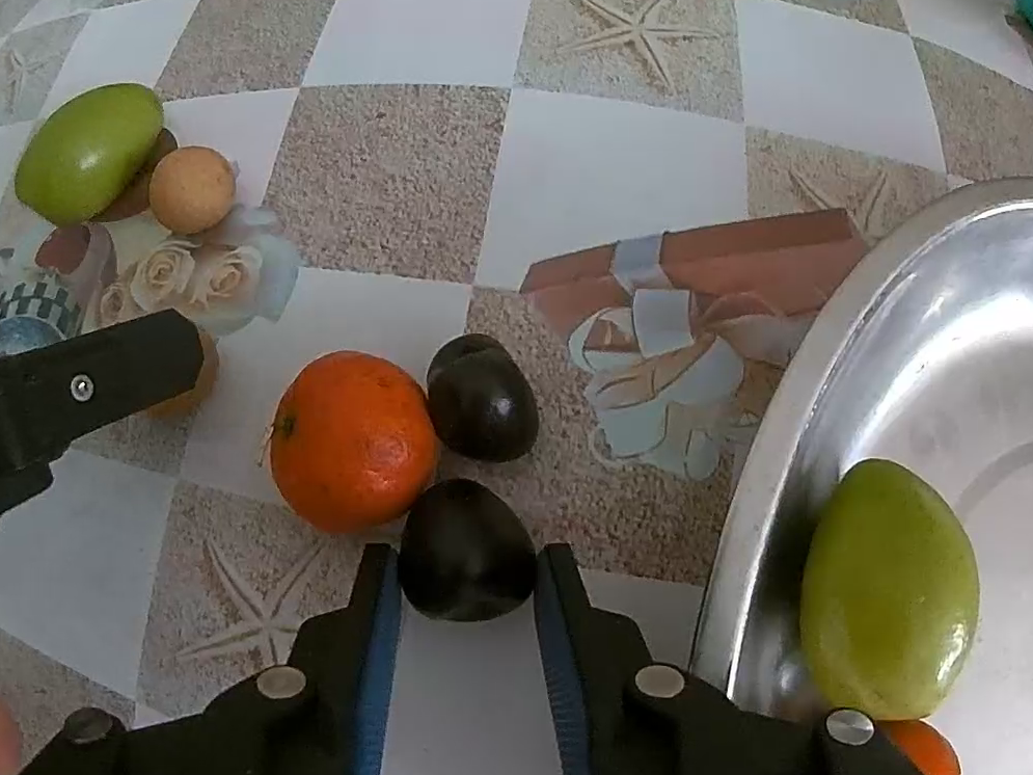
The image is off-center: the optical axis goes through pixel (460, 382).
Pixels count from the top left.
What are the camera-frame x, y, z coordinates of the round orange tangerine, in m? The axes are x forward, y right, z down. 0.115, -0.020, 0.007
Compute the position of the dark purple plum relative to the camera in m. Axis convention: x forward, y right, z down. 0.115, 0.001, 0.028
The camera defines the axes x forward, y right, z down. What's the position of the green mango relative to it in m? 0.091, 0.076, 0.034
